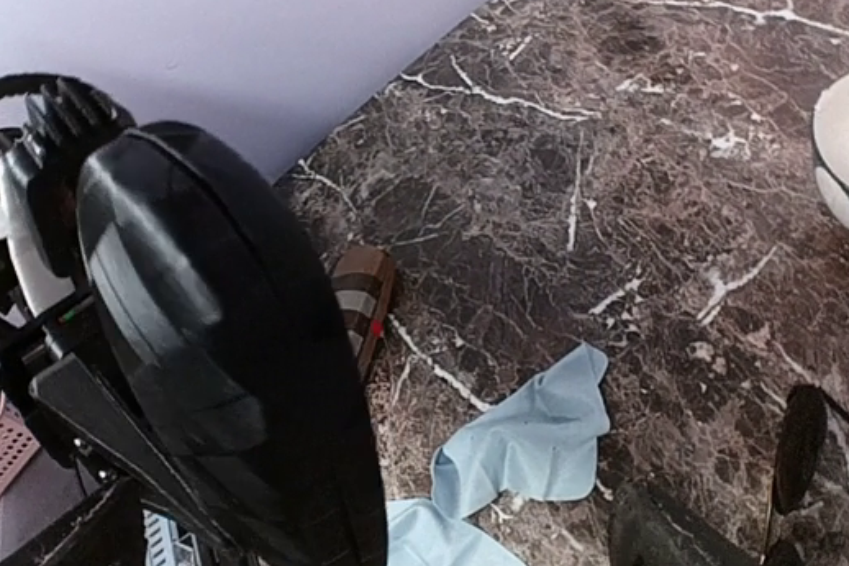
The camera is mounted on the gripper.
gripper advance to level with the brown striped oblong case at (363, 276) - 31.9 cm
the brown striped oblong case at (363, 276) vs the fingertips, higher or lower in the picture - higher
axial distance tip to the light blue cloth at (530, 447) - 15.3 cm
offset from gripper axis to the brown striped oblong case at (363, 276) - left 1.1 cm, down 12.9 cm
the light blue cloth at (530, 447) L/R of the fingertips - right
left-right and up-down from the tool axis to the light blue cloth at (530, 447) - right 8.7 cm, down 14.7 cm
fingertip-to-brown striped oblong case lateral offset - left 1.1 cm
